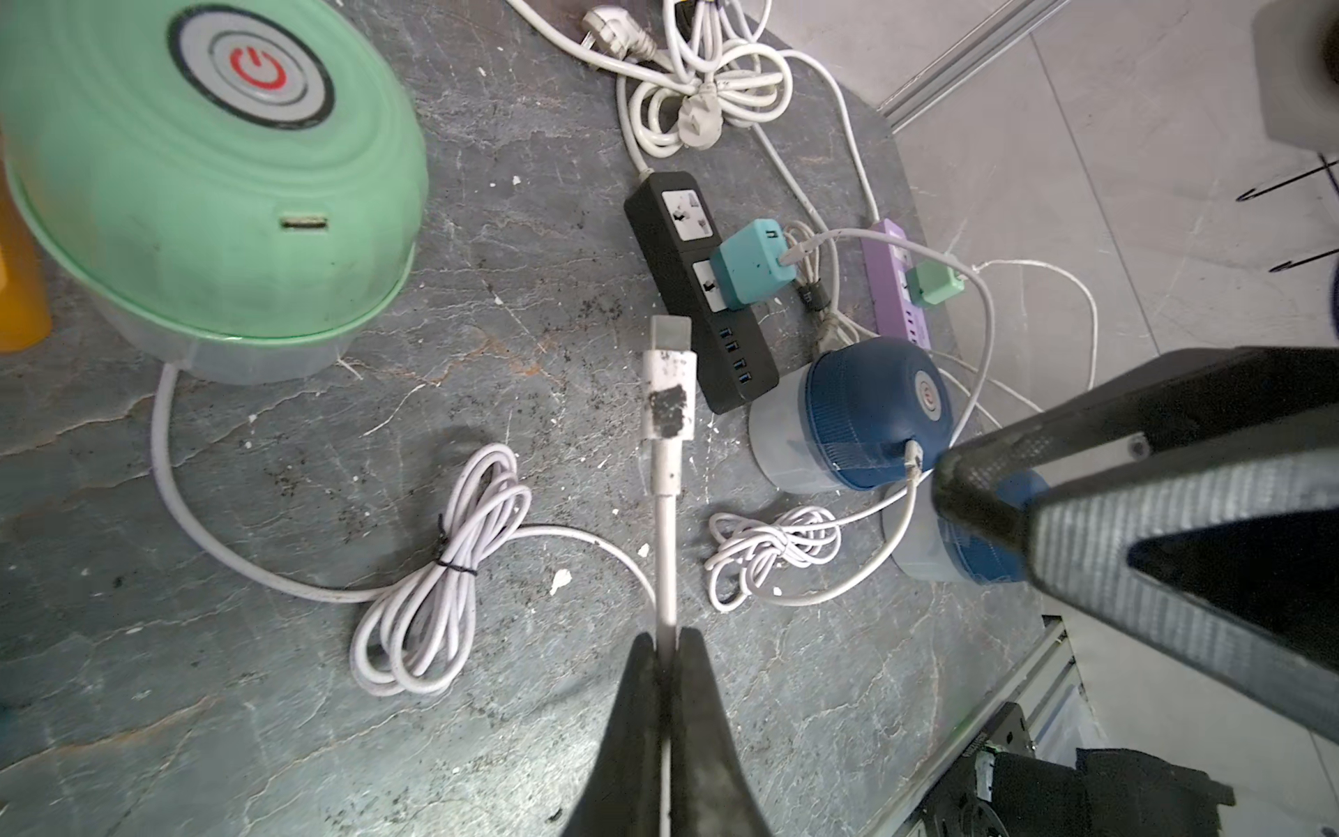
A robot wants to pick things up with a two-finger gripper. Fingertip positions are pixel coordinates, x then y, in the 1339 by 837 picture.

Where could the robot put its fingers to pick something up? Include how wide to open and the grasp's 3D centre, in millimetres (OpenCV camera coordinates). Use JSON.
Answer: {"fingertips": [[391, 539], [506, 582]], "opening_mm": 52, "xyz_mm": [-93, 66, 202]}

